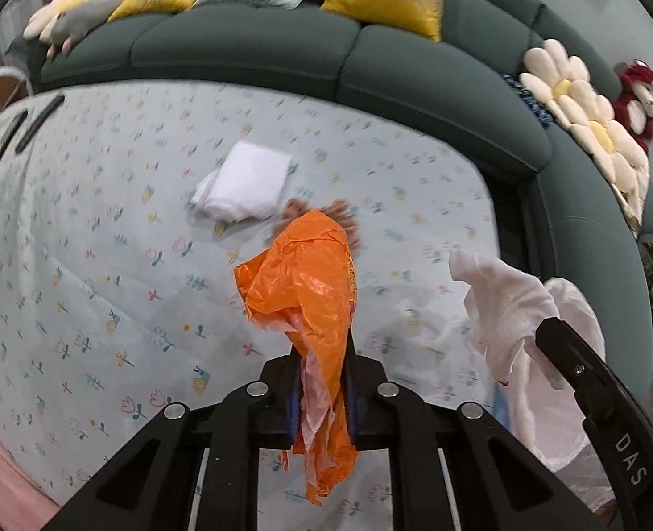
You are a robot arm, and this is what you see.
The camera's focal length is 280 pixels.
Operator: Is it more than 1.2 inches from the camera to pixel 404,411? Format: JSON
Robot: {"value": true}
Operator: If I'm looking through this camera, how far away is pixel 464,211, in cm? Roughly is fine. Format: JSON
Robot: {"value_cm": 30}
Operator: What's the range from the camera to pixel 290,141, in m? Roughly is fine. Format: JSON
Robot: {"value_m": 0.29}
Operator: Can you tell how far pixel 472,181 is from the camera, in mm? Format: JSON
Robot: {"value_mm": 332}
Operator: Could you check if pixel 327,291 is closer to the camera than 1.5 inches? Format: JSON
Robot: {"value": false}
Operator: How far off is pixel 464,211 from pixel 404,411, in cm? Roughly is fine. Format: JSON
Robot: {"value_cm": 30}
